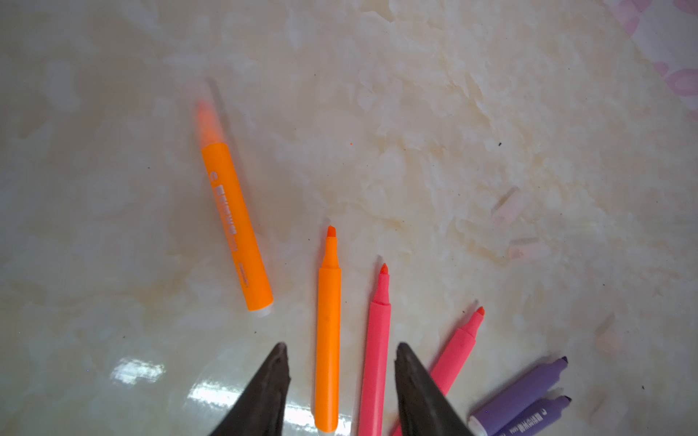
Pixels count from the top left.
Input: Slicing the image top to bottom at a point between the orange pen at pixel (238, 230) and the pink pen at pixel (379, 312), would the pink pen at pixel (379, 312) be in the right or left half?
Output: Right.
Input: Printing this photo line by line beginning at the top, would the pink pen at pixel (379, 312) start printing earlier than the orange pen at pixel (238, 230)?
Output: No.
Input: To move the view from the orange pen at pixel (238, 230) over to the pink pen at pixel (379, 312), should the frame pan right or left?
Output: Right.
Input: Going from the top of the image toward the bottom, which do you get to later: the pink pen at pixel (379, 312) or the orange pen at pixel (238, 230)?
Output: The pink pen.
